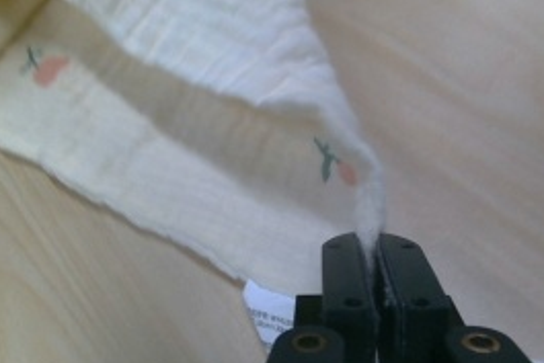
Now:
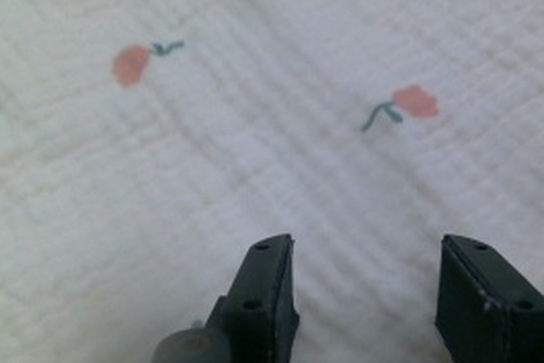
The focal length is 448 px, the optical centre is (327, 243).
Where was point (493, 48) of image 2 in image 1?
out of view
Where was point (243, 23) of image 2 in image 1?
out of view
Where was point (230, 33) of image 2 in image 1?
out of view
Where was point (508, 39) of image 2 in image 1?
out of view
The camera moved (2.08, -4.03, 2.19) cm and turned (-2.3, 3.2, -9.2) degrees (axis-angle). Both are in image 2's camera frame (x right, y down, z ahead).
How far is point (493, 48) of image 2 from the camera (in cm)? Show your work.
In image 1: out of view, so can't triangulate
Depth by eye ≈ 15.6 cm
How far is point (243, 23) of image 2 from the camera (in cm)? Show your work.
In image 1: out of view, so can't triangulate
Depth by eye ≈ 16.3 cm
